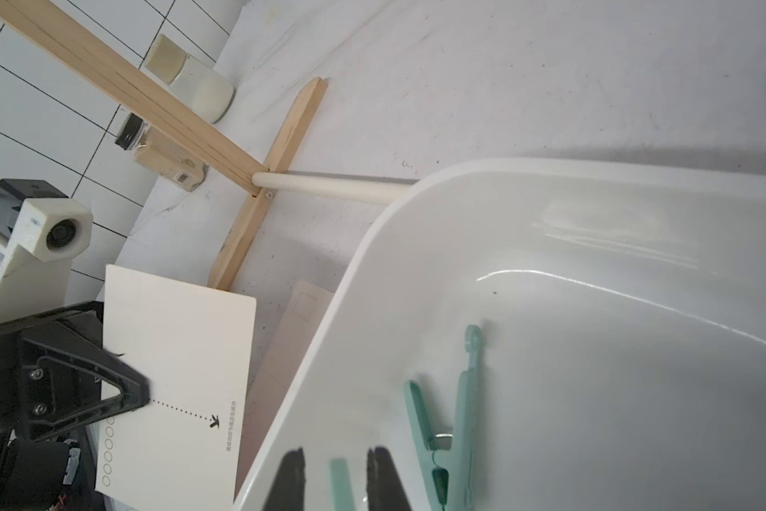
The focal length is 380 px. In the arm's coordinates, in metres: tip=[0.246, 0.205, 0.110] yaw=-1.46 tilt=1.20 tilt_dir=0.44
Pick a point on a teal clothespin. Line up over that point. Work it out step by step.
Teal clothespin: at (445, 451)
Going straight down, the gripper lands at: (485, 498)
Offset right in the picture ≈ -0.008 m
Offset up in the picture ≈ 0.016 m
Picture right, in the arm's axes = (cos(yaw), sin(yaw)) = (cos(-1.46), sin(-1.46)) = (0.111, -0.994)
Picture up, in the arm's axes = (-sin(yaw), cos(yaw)) = (0.994, 0.111)
Move = offset right × picture right + offset up × picture up = -0.008 × (0.111, -0.994) + 0.016 × (0.994, 0.111) = (0.015, 0.010) m
Target = tip + move = (0.246, 0.205) + (0.015, 0.010) = (0.261, 0.215) m
Distance to move = √(0.015² + 0.010²) = 0.018 m
Lined up before the move (within 0.02 m)? 0.018 < 0.02, so yes
